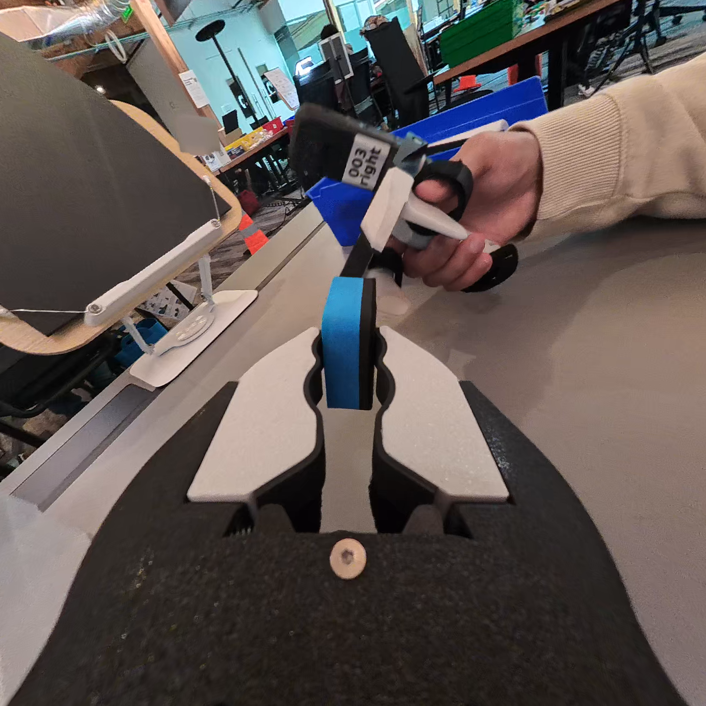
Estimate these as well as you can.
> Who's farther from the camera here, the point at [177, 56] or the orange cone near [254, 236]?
point at [177, 56]
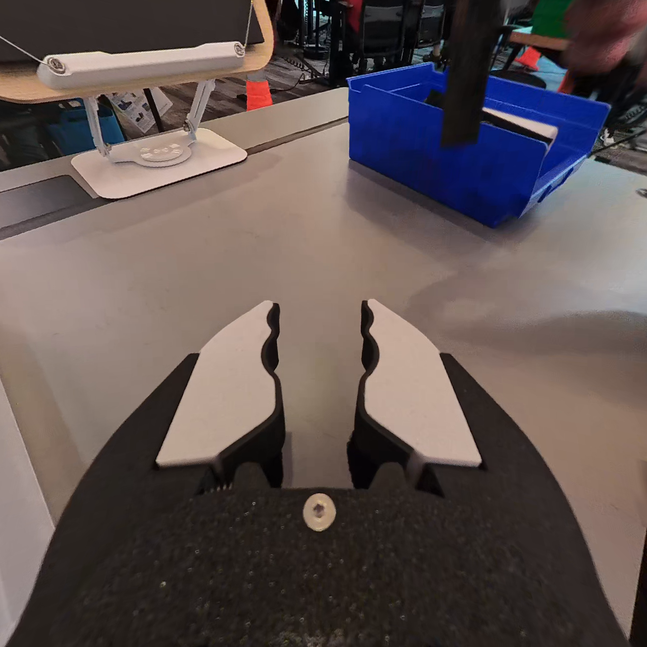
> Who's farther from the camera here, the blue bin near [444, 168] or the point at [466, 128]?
blue bin near [444, 168]
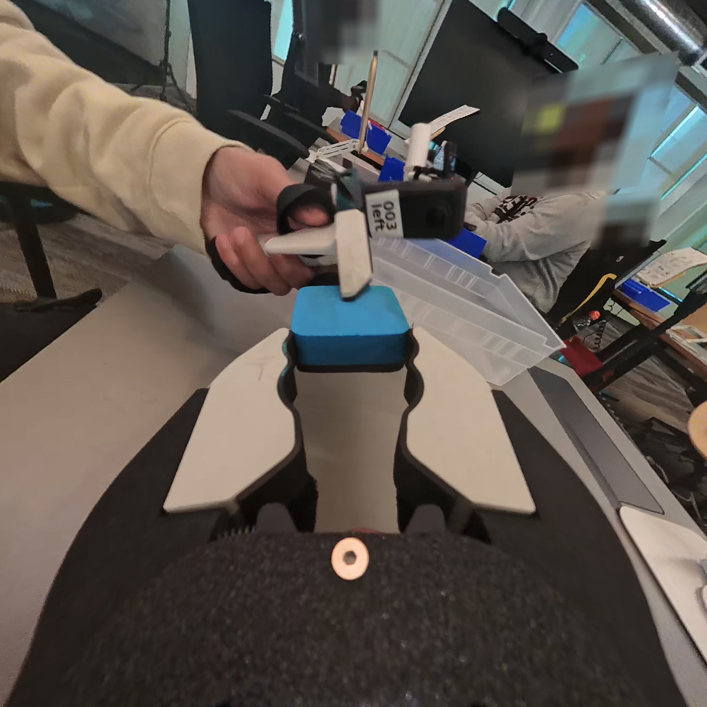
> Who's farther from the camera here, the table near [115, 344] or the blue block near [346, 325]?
table
